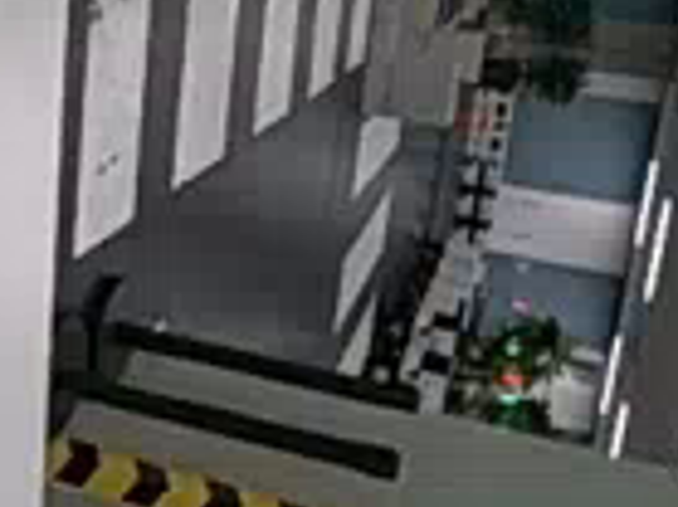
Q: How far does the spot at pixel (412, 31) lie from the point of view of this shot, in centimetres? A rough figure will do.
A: 724 centimetres
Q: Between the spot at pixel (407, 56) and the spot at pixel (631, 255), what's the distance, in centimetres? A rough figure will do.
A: 850 centimetres
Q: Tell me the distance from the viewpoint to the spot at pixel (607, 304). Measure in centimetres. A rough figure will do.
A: 1494 centimetres
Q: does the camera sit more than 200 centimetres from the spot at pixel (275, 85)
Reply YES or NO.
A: YES
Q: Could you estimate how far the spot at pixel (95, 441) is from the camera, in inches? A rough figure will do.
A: 109 inches
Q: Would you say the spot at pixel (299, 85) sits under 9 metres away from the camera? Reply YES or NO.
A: YES
